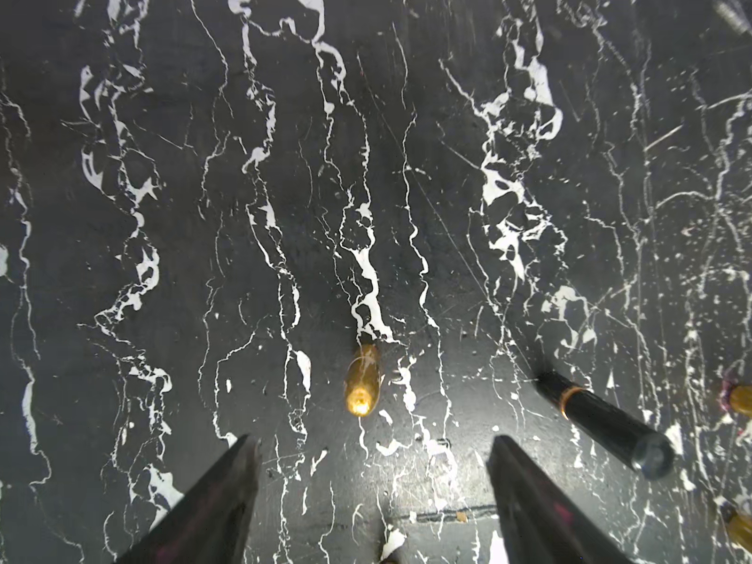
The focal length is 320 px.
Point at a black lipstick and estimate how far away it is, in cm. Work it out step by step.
Location: (606, 425)
Opposite edges: (590, 436), (611, 403)
Apparent size = sqrt((611 - 590)^2 + (436 - 403)^2) = 39 px
Physical size ≈ 1.9 cm
Distance = focal length * physical size / apparent size = 320 * 1.9 / 39 = 15.6 cm
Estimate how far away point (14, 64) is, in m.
0.217
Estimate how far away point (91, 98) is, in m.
0.217
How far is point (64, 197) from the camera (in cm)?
21.9
